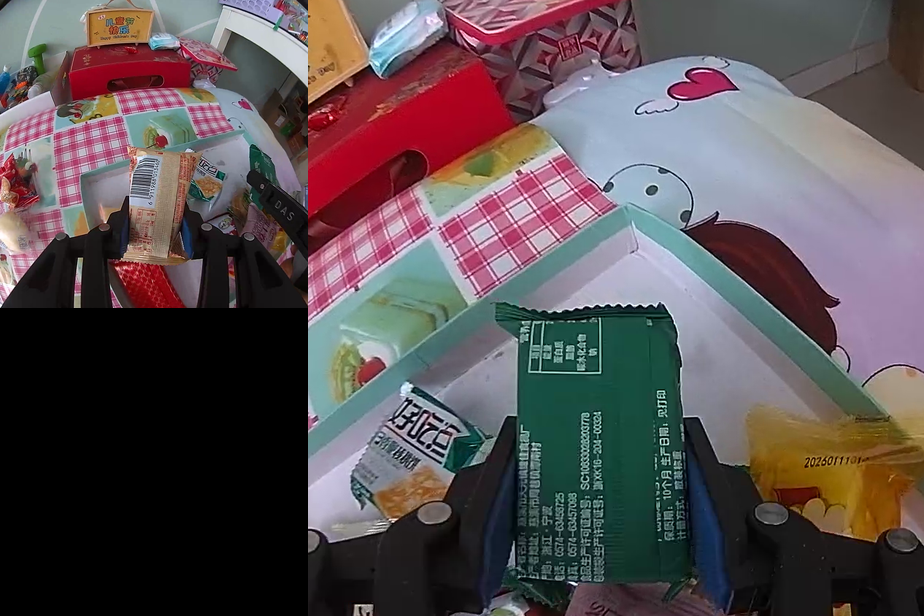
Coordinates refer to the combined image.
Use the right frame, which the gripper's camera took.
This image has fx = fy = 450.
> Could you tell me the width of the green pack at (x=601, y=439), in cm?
4.0 cm
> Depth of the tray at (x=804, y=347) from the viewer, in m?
0.153 m
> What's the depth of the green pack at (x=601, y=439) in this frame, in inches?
4.1 in
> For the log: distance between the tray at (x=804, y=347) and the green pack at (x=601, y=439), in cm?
9.2 cm
